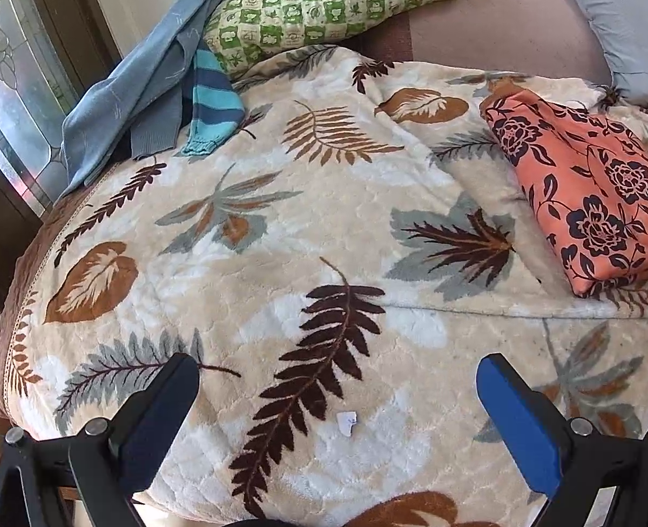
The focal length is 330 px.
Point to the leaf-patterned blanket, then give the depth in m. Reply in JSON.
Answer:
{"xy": [281, 241], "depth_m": 0.314}

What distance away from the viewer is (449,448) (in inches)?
7.35

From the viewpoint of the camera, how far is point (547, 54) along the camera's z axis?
0.455 meters

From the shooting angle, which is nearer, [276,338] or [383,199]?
[276,338]

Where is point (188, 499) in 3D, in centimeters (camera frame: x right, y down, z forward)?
(-11.0, 18.8, 20.0)

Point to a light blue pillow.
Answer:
(627, 8)

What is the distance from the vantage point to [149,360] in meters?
0.255

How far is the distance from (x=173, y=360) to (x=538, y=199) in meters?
0.323

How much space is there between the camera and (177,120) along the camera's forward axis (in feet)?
1.596

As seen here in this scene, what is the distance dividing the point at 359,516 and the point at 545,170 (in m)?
0.336

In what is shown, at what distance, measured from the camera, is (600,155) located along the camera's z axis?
27.4cm

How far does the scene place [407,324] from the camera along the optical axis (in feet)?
0.804

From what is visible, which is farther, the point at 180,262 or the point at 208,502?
the point at 180,262

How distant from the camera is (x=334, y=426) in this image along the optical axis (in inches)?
8.12

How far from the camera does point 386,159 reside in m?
0.375

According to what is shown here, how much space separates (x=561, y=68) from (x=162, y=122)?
781 mm

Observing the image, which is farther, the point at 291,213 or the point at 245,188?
the point at 245,188

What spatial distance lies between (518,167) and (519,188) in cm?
2.6

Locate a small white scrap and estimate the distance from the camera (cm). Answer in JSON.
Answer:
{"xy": [346, 422], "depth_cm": 20.7}

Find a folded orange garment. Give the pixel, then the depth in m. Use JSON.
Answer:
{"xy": [600, 181], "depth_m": 0.251}

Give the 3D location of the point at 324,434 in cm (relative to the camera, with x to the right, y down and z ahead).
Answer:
(0.0, 11.6, 20.5)

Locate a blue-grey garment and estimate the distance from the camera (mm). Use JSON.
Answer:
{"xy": [136, 88], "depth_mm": 423}
